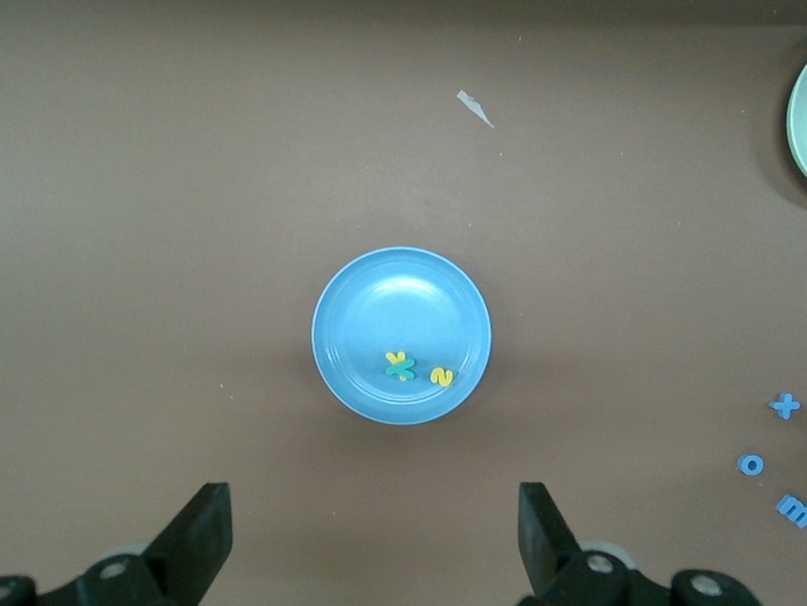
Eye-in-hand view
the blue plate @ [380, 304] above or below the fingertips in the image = above
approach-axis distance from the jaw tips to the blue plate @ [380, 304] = 393 millimeters
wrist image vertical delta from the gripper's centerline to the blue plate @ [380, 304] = up: 32 millimeters
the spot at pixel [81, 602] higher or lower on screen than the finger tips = lower
